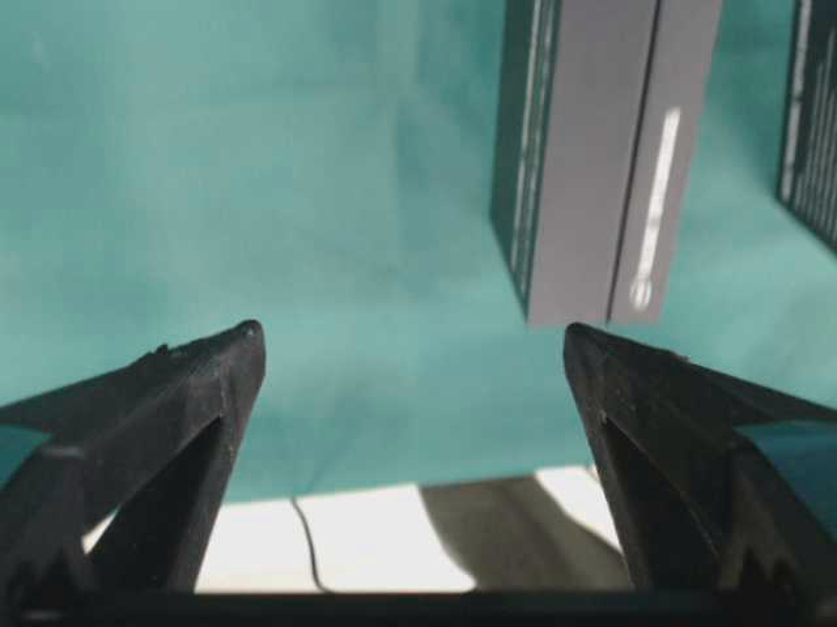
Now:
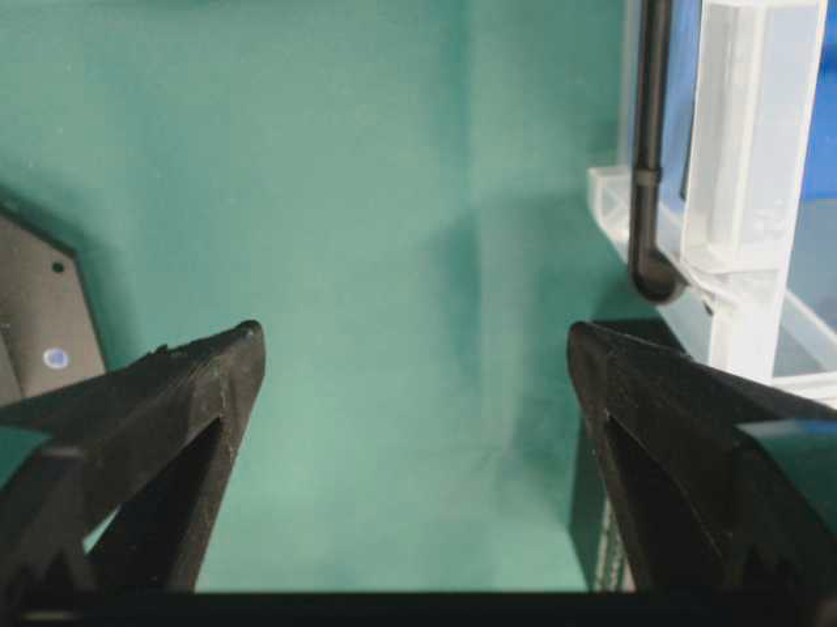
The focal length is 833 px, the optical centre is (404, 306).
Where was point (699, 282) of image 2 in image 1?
out of view
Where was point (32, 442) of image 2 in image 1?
on the gripper
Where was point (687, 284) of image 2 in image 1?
out of view
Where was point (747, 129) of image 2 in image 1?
out of view
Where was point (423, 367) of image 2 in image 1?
out of view
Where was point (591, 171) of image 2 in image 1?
out of view
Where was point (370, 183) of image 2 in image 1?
out of view
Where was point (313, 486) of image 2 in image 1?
[163, 138]
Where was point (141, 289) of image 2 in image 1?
out of view
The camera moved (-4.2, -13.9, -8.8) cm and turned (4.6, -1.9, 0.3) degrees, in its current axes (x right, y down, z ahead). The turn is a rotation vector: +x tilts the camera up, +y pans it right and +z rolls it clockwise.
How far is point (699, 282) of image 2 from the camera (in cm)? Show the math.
Same point in image 1: out of view, so can't triangulate
Estimated depth ≈ 23.4 cm
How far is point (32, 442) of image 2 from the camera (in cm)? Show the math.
Same point in image 1: it moves with the camera, so can't triangulate
Estimated depth ≈ 9.8 cm
